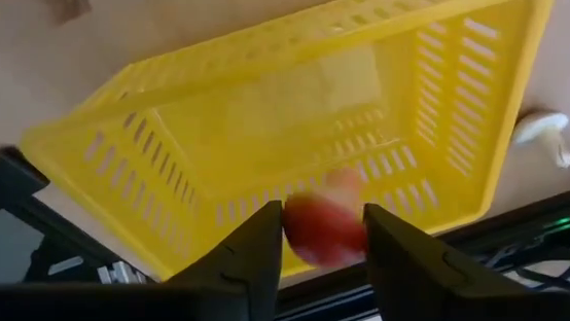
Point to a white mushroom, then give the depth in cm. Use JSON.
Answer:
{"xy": [543, 134], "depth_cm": 18.8}

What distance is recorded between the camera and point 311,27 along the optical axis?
107 mm

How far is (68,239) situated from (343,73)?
0.18 meters

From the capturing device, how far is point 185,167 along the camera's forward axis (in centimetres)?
17.4

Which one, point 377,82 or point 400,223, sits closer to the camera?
point 400,223

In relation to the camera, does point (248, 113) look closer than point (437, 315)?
No

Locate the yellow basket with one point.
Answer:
(221, 94)

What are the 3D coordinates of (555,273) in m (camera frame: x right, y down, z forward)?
(0.230, 0.096, 0.275)

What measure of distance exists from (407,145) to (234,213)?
10.3 centimetres

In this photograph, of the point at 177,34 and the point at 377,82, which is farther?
the point at 377,82

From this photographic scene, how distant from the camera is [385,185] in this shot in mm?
176

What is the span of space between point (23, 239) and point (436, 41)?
23.6cm

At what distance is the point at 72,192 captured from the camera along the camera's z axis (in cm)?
10.7

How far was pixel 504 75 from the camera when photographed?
4.18 inches

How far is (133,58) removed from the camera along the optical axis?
137 millimetres

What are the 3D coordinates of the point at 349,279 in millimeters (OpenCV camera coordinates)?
(53, 98, 276)

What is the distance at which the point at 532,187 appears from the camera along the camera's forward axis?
0.824 ft

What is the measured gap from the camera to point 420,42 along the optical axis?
141 mm

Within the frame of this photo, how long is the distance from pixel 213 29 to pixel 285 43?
0.166 feet
